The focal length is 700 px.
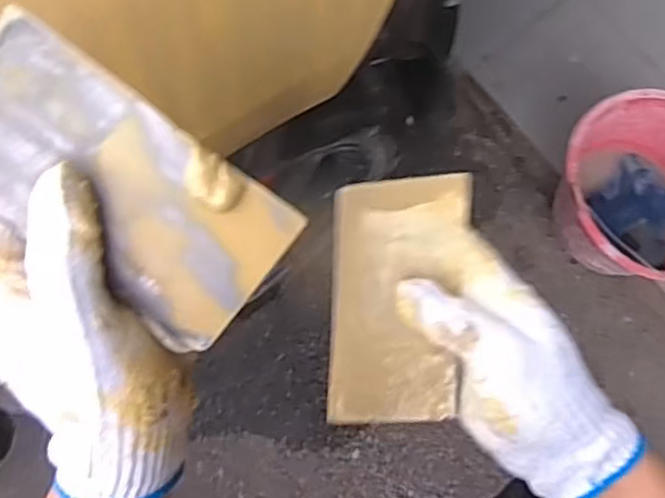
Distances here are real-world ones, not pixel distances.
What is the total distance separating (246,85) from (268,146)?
0.204 meters

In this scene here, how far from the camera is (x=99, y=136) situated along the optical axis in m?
0.273

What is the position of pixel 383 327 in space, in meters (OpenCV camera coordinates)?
(0.028, 0.044, 0.389)

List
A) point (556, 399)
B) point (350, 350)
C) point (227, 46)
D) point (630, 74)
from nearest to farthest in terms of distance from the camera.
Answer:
point (556, 399) < point (350, 350) < point (227, 46) < point (630, 74)

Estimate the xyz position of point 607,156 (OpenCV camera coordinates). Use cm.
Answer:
(50.4, -17.1, 129.1)

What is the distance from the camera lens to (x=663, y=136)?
1.252 metres

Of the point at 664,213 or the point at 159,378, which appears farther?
the point at 664,213

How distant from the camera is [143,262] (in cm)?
29.2

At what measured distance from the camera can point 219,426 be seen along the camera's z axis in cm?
127.0

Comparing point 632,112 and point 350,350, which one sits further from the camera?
point 632,112

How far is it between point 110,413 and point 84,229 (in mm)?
75

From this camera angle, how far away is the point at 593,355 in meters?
1.299

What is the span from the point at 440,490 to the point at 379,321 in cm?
95.7

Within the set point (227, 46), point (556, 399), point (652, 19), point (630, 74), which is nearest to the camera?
point (556, 399)

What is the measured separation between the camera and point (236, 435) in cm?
127.2

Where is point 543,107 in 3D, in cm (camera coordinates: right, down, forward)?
(42.0, -28.3, 139.7)

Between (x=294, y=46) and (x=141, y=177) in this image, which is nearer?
(x=141, y=177)

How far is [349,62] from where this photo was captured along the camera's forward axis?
24.33 inches

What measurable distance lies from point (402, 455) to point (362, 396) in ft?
3.049

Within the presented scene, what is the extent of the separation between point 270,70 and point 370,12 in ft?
0.345

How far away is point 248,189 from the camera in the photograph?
0.285 m

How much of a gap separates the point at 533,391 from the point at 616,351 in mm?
1048

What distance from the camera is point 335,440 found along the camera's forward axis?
1.272 m
